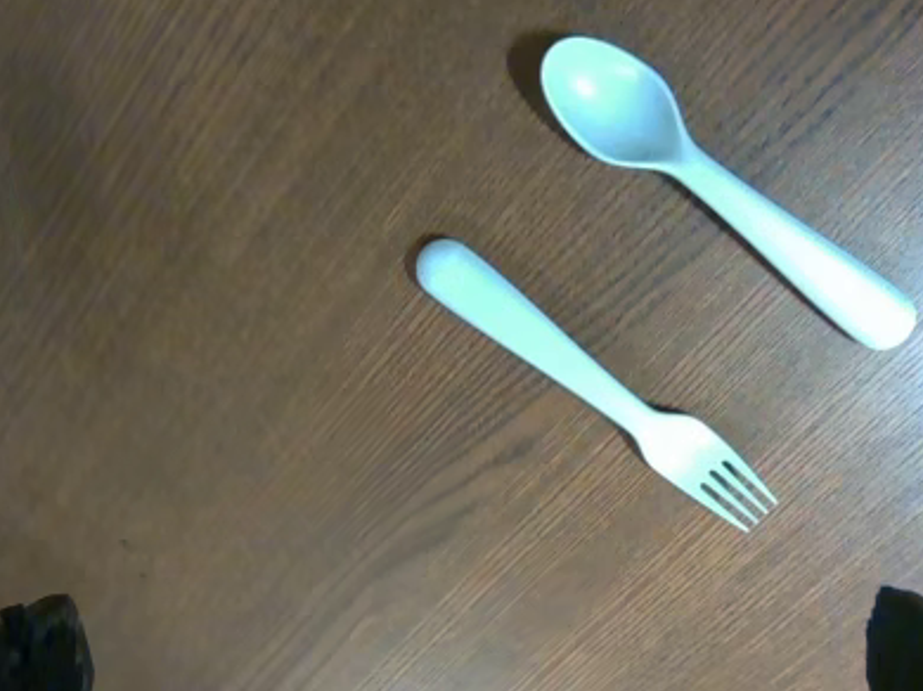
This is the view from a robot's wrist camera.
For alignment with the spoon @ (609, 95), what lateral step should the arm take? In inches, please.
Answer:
2.0 inches right
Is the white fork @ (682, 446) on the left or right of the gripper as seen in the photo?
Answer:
right
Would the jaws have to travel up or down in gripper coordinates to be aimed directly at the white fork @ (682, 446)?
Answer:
down
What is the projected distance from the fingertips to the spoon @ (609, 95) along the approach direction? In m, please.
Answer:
0.201 metres
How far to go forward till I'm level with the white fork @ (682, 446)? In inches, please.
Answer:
7.1 inches
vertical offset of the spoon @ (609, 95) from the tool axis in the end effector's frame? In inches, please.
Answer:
1.7 inches up
